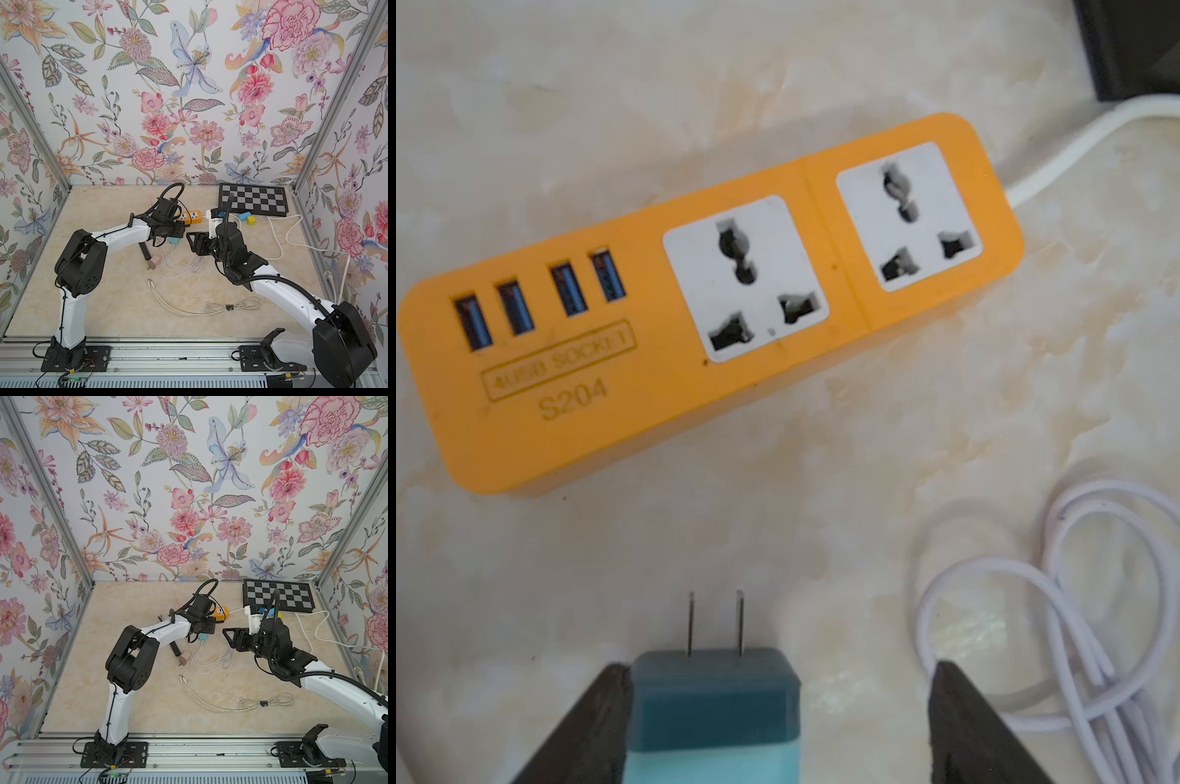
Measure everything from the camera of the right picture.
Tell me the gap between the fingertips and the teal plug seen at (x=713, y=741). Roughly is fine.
0.03 m from the fingertips.
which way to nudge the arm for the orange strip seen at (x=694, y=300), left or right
Confirmed: left.
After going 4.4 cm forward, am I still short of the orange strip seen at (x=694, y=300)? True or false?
true
